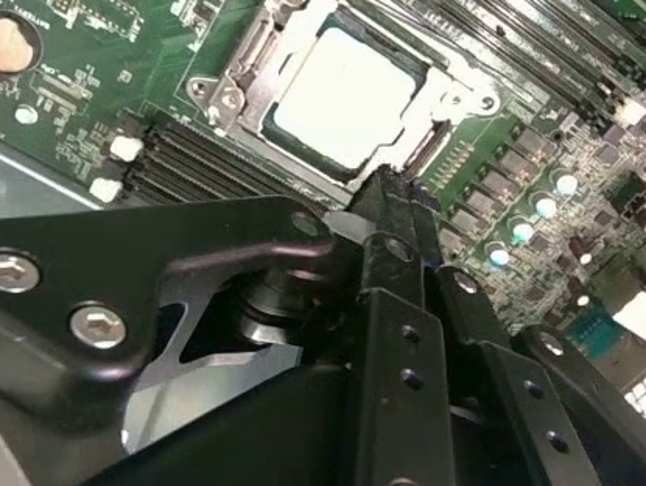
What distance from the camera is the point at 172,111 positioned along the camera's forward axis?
24.0cm

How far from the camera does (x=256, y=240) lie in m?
0.100

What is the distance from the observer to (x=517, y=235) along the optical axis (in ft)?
0.820

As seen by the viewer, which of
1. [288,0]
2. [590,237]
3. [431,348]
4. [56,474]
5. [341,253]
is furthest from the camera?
[590,237]

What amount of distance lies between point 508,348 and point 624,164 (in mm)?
169

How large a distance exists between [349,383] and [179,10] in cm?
18.0

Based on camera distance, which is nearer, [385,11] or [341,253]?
[341,253]

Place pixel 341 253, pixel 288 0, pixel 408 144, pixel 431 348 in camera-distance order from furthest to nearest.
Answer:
pixel 408 144 → pixel 288 0 → pixel 341 253 → pixel 431 348

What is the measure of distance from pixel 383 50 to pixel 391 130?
2.9 cm

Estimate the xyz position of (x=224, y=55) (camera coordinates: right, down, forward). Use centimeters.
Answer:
(-3.6, -6.9, 22.8)

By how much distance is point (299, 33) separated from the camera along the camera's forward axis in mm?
215

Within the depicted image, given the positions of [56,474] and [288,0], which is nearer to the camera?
[56,474]

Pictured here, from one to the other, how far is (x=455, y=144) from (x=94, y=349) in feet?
0.643

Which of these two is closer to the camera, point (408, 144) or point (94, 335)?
point (94, 335)

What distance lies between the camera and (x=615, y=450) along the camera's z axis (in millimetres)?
96

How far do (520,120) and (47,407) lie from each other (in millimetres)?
208

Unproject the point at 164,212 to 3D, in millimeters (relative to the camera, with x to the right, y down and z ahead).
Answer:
(-24, -5, 95)

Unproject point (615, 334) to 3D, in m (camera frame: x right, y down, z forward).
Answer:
(0.131, 0.041, 0.270)

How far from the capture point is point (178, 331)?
0.094 metres

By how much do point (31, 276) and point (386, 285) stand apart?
2.27 inches

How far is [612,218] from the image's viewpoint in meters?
0.254

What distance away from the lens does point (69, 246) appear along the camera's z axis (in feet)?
0.262

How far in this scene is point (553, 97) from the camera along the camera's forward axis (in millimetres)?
227
